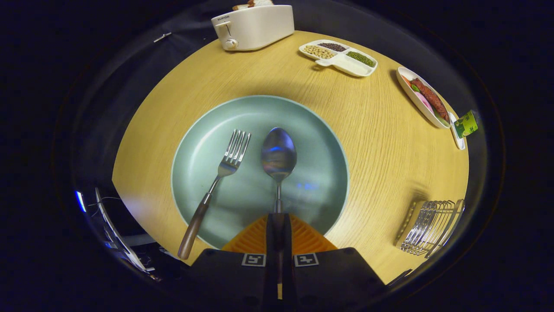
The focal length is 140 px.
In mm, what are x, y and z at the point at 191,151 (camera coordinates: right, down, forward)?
(-115, -16, 158)

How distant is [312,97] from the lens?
185 mm

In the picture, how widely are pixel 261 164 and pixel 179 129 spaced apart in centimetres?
16.2

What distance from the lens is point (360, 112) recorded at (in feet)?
0.576

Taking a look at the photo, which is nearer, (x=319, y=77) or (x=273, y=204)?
(x=273, y=204)

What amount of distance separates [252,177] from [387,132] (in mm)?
207

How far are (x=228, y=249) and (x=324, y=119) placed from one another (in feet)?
0.629

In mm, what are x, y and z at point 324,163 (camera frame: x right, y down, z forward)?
(49, 2, 151)

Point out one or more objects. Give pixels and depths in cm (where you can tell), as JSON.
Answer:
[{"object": "steel spoon", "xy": [279, 156], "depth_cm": 15.0}, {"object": "pale green plate", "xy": [320, 142], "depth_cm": 15.4}, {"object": "small green packet", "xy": [466, 124]}, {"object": "wire cutlery holder", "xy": [433, 231]}, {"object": "white toaster", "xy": [252, 26]}, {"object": "brown wooden handle", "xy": [195, 225], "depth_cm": 12.4}]

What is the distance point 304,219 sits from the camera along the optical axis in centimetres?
14.2

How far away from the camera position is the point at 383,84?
192 millimetres

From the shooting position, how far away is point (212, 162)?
16.2cm

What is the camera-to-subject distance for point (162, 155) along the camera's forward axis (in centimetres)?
17.9

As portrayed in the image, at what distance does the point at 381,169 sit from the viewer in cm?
15.5

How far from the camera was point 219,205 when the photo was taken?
15.3cm

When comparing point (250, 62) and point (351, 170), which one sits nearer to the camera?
point (351, 170)

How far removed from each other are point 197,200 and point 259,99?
0.163m

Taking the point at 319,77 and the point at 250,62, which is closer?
the point at 319,77
